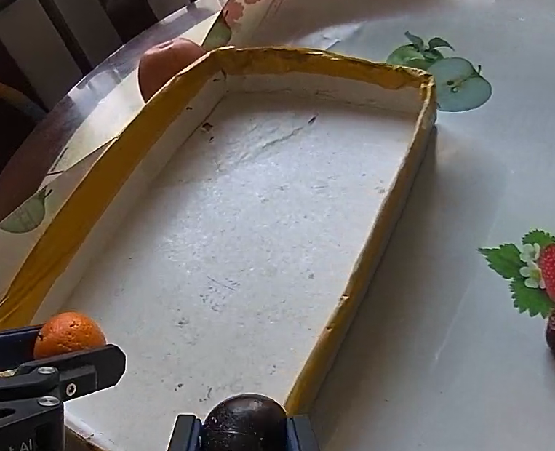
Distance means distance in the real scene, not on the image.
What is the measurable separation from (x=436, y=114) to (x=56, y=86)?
120.6 centimetres

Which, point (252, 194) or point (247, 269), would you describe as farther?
point (252, 194)

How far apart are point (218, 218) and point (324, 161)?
0.081 metres

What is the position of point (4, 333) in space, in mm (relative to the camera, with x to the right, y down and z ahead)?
(-125, 45, 174)

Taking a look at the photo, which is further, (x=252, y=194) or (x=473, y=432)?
(x=252, y=194)

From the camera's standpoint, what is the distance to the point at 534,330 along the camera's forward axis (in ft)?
0.643

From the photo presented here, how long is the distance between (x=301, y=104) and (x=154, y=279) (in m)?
0.179

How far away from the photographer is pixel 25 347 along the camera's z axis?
0.181 m

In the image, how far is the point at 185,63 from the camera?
1.170ft

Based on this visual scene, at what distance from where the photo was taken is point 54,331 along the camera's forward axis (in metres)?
0.179

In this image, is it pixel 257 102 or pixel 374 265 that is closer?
pixel 374 265

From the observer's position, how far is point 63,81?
1.164 meters

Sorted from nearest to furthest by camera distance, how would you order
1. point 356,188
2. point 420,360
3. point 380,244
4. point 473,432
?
1. point 473,432
2. point 420,360
3. point 380,244
4. point 356,188

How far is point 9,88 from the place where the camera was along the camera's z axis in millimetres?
1092

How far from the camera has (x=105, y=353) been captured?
6.93 inches

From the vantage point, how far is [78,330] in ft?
0.597

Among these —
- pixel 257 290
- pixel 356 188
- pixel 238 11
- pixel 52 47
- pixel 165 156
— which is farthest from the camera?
pixel 52 47

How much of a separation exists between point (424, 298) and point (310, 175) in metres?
0.114

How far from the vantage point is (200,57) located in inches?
14.46

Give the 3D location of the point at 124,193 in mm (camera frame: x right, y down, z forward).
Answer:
(-108, -26, 309)

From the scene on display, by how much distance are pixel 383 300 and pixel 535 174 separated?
0.139 m

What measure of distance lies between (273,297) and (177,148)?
16.4cm

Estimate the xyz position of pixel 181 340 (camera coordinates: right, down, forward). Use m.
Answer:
(-0.052, 0.062, 0.234)
